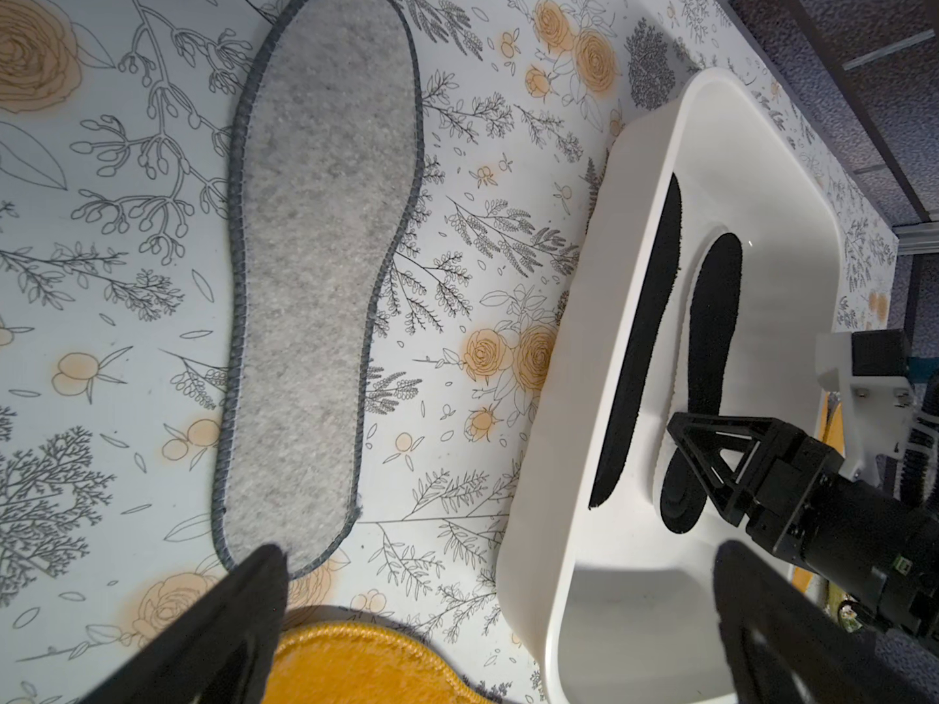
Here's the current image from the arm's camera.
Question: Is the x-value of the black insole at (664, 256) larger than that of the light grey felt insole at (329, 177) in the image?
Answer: yes

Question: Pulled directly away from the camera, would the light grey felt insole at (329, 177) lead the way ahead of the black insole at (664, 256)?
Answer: no

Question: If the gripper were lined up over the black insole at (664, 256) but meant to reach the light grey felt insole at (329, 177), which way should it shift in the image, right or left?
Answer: left

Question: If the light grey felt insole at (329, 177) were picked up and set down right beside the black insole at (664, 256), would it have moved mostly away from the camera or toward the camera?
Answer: away from the camera

